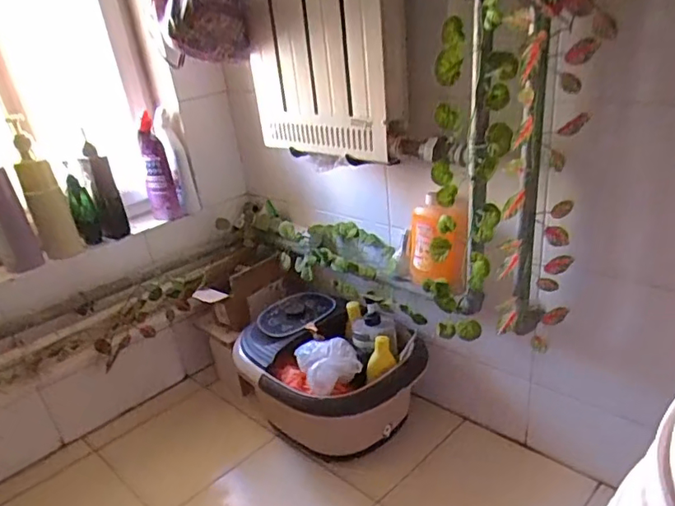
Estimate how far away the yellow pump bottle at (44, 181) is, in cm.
109.5
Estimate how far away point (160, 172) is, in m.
1.25
